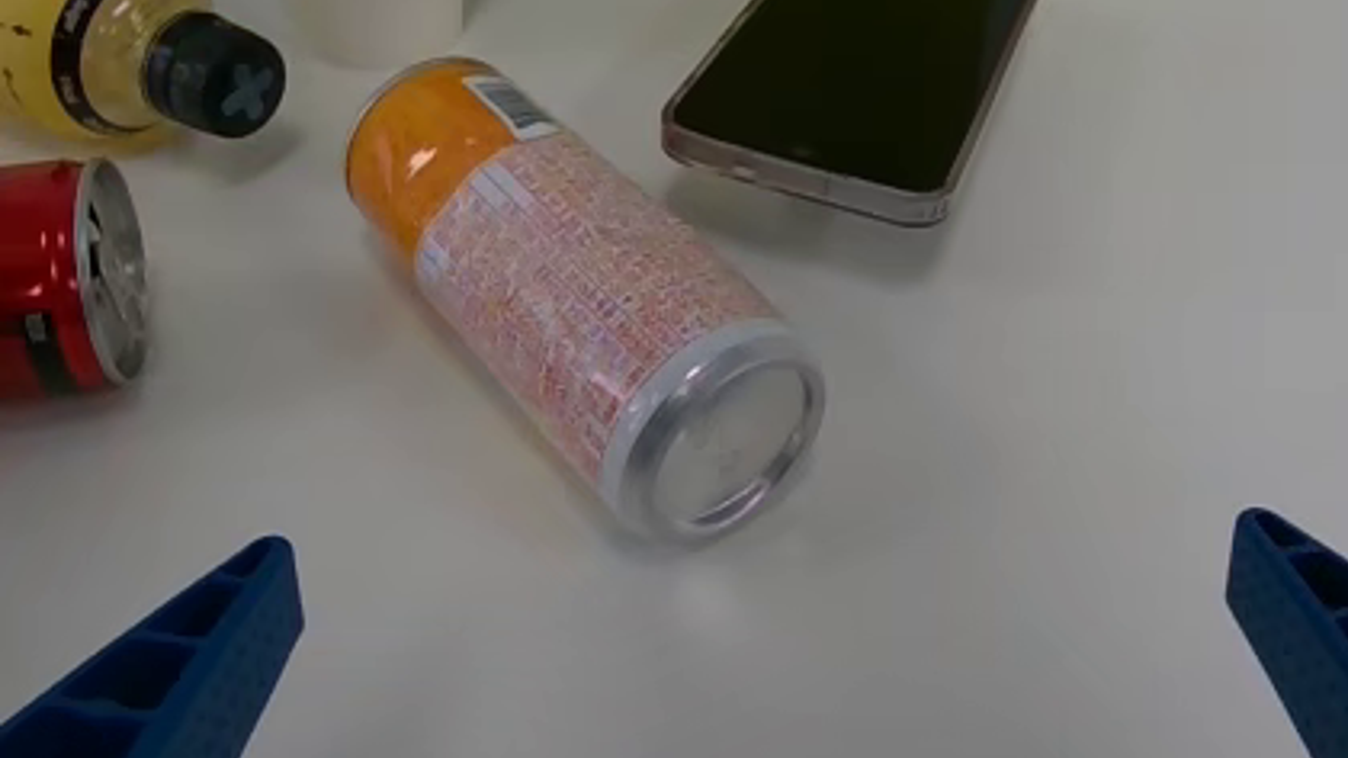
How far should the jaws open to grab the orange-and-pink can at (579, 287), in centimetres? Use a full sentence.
From the image, the width of the orange-and-pink can at (579, 287) is estimated at 5.3 cm.
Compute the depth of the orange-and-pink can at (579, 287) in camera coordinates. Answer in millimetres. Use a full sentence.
Measured from the camera, the orange-and-pink can at (579, 287) is 260 mm away.
